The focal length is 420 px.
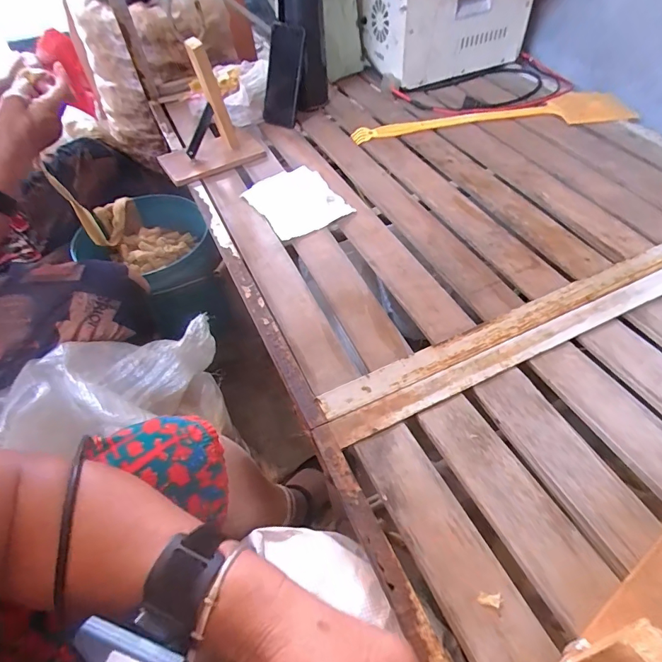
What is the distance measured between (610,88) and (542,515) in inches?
34.46

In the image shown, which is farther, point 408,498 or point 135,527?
point 408,498

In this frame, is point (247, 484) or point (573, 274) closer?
point (247, 484)

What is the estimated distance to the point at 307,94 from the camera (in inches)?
35.81

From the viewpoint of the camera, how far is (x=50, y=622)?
0.982 ft

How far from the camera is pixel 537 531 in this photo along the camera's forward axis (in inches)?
13.91

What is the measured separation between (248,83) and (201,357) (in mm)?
527

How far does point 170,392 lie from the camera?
0.614 meters

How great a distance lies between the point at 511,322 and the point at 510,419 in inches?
5.14

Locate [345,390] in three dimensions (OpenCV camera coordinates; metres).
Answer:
(0.016, 0.066, 0.463)

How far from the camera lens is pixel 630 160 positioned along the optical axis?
0.703m

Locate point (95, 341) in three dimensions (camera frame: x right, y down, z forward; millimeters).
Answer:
(-324, 14, 580)

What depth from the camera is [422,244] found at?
0.582 metres

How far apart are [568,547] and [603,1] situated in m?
0.982

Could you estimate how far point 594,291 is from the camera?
527mm

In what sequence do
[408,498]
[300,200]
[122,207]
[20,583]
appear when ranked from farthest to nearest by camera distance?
[122,207] → [300,200] → [408,498] → [20,583]

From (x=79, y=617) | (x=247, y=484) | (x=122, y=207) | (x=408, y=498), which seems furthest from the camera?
(x=122, y=207)

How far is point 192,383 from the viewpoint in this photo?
65.9cm

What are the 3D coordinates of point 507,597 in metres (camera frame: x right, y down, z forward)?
(0.137, 0.207, 0.327)

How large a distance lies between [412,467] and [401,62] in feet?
2.737

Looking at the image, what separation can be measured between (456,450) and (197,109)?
2.530ft

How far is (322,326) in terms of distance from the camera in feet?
1.691

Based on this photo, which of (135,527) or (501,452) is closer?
(135,527)
